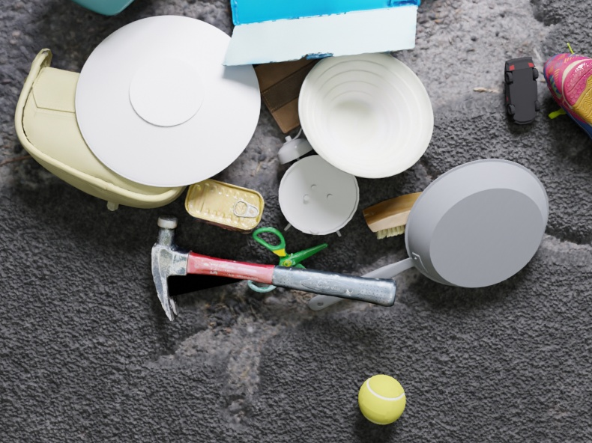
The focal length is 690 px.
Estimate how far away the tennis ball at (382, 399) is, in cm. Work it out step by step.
Edge pixels: (382, 374), (382, 425)
Real span ≈ 7.0 cm
Span in pixels = 425 - 374 = 51 px
Distance from the camera = focal length · real span / span in pixels = 690 · 7.0 / 51 = 94.7 cm
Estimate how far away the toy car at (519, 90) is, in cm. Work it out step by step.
Edge pixels: (521, 57), (520, 124)
Real span ≈ 9.2 cm
Span in pixels = √((521 - 520)² + (124 - 57)²) = 67 px
Distance from the camera = focal length · real span / span in pixels = 690 · 9.2 / 67 = 94.7 cm
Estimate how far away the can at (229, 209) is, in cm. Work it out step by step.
Edge pixels: (186, 195), (262, 214)
Real span ≈ 10.4 cm
Span in pixels = √((262 - 186)² + (214 - 195)²) = 78 px
Distance from the camera = focal length · real span / span in pixels = 690 · 10.4 / 78 = 92.0 cm
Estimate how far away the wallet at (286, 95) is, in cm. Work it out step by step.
Edge pixels: (286, 62), (286, 133)
Real span ≈ 9.6 cm
Span in pixels = 133 - 62 = 71 px
Distance from the camera = focal length · real span / span in pixels = 690 · 9.6 / 71 = 93.3 cm
